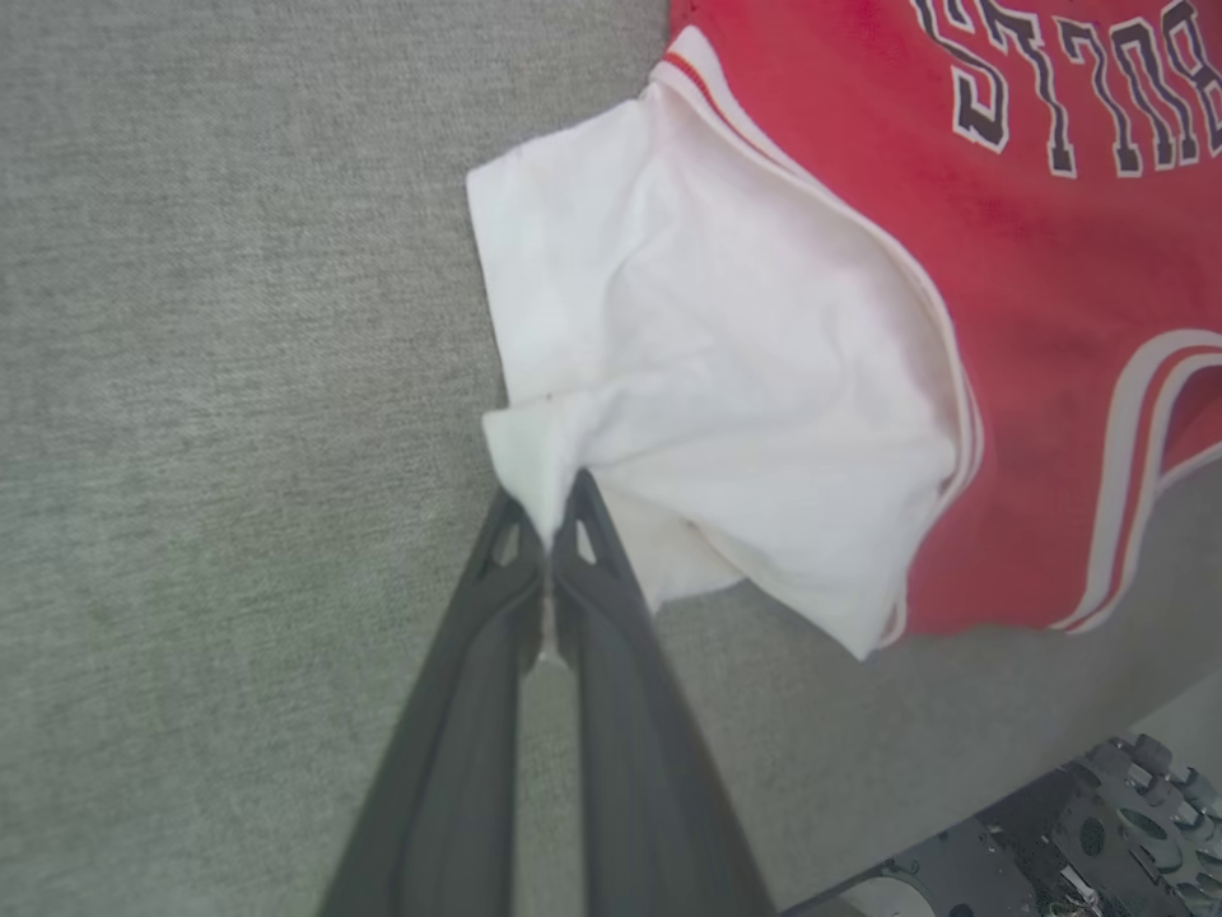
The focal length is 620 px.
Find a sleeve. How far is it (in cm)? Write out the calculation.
Position in the image: (727, 333)
Edges: (469, 195), (917, 548)
Span in pixels = sqrt((917 - 469)^2 + (548 - 195)^2) = 570 px
Real span ≈ 13.2 cm
Distance = focal length * real span / span in pixels = 620 * 13.2 / 570 = 14.4 cm
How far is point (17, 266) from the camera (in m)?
0.114
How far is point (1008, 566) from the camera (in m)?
0.161
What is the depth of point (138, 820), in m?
0.111
